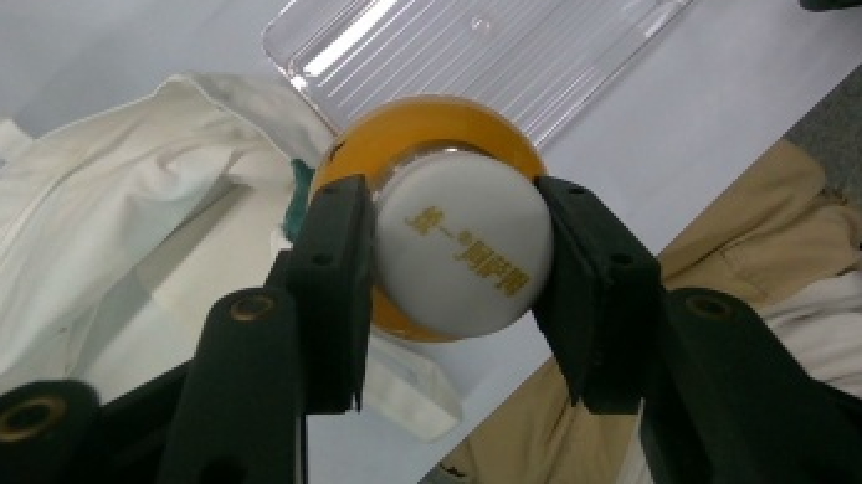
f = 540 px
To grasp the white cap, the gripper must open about 1.2 inches.
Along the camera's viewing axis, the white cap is 3.5 inches out.
